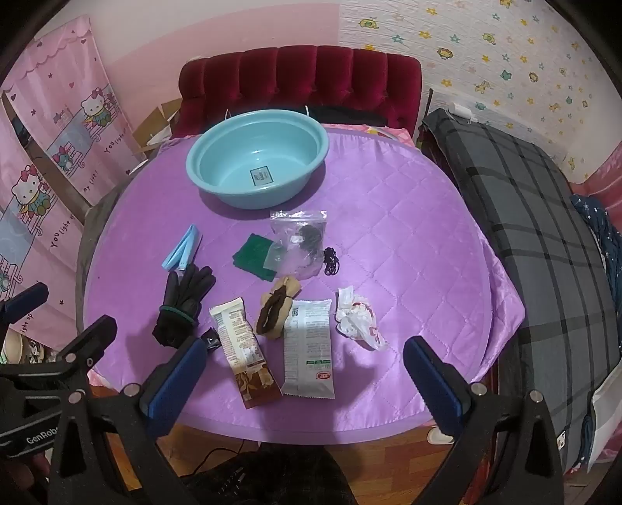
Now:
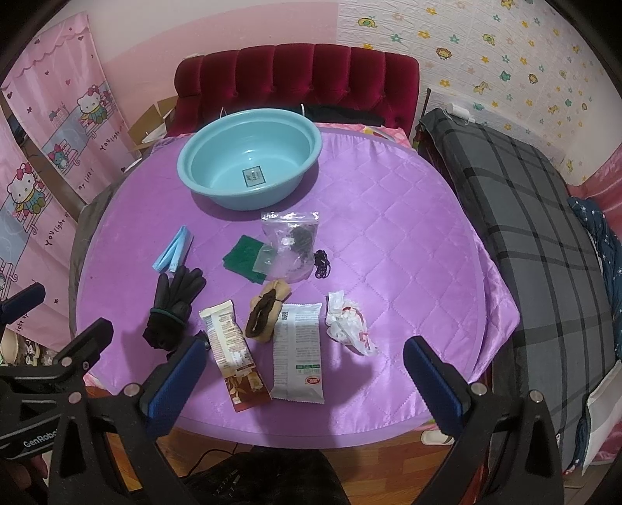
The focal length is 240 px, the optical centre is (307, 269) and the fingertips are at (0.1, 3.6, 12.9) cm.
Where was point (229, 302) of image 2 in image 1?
[239, 299]
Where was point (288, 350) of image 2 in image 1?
[299, 345]
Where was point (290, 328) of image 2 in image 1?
[301, 324]
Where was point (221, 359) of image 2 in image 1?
[232, 356]
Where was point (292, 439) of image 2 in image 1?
[301, 436]
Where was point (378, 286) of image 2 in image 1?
[386, 282]
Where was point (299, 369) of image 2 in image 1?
[310, 364]
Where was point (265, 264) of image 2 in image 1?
[275, 261]
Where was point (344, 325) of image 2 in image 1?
[354, 320]
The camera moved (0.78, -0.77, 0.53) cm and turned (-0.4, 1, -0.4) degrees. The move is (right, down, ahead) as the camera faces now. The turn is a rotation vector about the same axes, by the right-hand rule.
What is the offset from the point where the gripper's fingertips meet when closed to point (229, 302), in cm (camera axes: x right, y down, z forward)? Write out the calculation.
Match in image 1: (239, 299)
Lens distortion: small
Without the rotation = (239, 299) rotated by (0.4, -1, 0.4) degrees = (234, 297)
Disparity in x = 234 - 229 = 5 px, too small to triangulate
Depth: about 35.5 cm
Right of the camera: about -12.0 cm
Down from the camera: about 5.1 cm
Offset = (right, down, depth) - fingertips = (-12.0, 5.1, 35.5) - (0.1, 3.6, 12.9) = (-12.1, 1.5, 22.6) cm
If I closed now, would that point be between the fingertips? no
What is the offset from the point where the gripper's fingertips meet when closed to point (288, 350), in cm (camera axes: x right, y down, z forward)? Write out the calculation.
Match in image 1: (299, 345)
Lens distortion: small
Without the rotation = (299, 345) rotated by (0.4, -1, 0.4) degrees = (294, 343)
Disparity in y = 343 - 350 = -7 px, too small to triangulate
Depth: about 31.2 cm
Right of the camera: about -2.5 cm
Down from the camera: about 11.0 cm
Offset = (right, down, depth) - fingertips = (-2.5, 11.0, 31.2) - (0.1, 3.6, 12.9) = (-2.6, 7.4, 18.3) cm
If I closed now, would that point be between the fingertips? no
